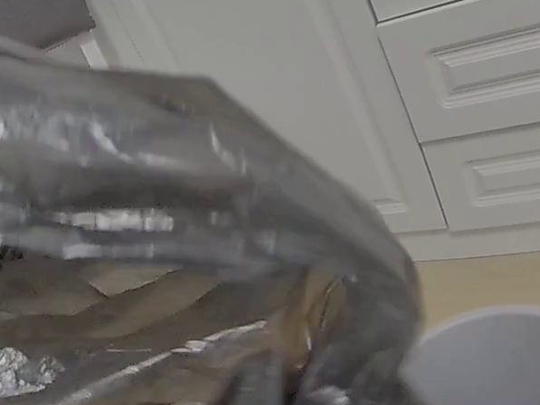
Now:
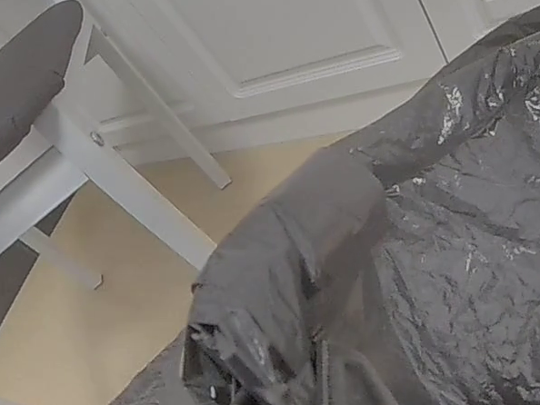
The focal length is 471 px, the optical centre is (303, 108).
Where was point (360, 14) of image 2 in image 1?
[377, 172]
